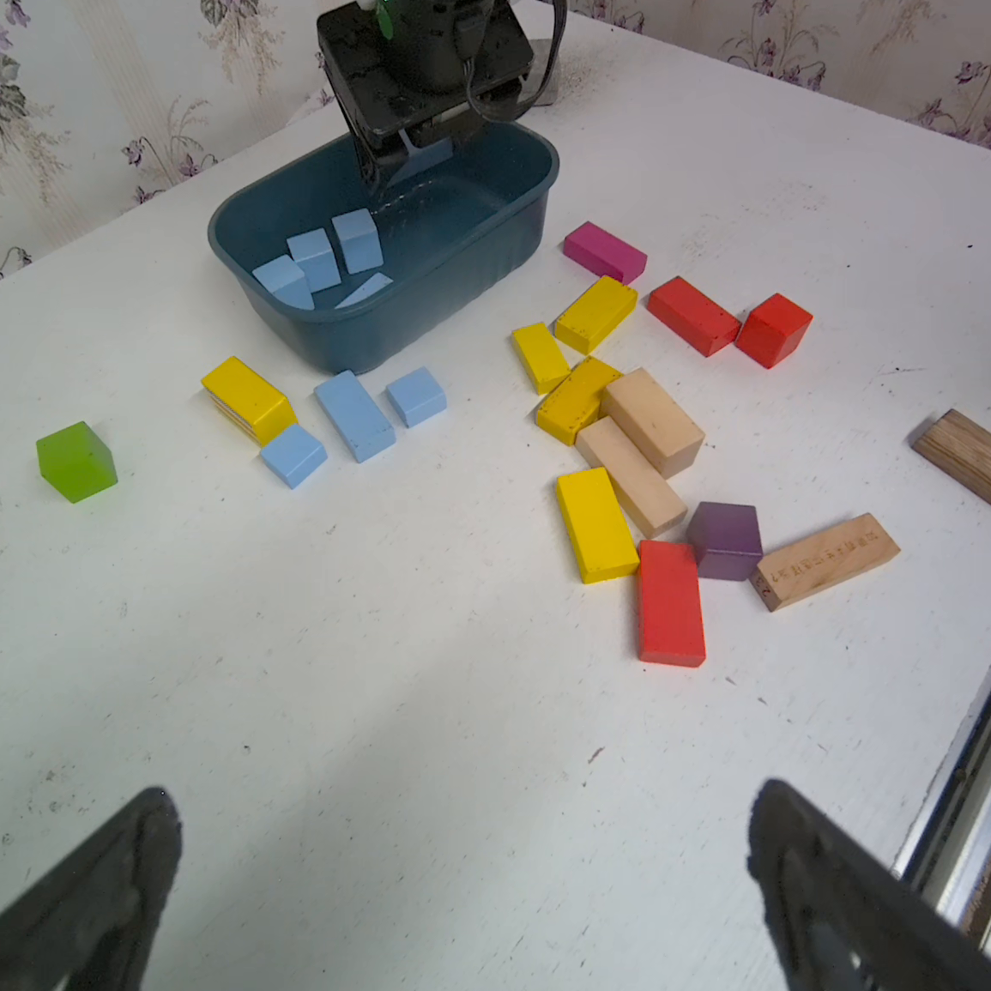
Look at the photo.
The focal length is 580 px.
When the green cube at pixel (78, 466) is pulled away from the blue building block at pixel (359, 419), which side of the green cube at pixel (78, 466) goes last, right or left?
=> right
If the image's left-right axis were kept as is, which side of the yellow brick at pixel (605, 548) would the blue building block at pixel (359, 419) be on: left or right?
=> left
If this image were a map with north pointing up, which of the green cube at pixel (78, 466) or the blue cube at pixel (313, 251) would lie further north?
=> the blue cube
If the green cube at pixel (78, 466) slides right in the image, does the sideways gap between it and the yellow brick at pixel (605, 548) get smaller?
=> yes
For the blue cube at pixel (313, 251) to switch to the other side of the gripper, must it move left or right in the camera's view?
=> right
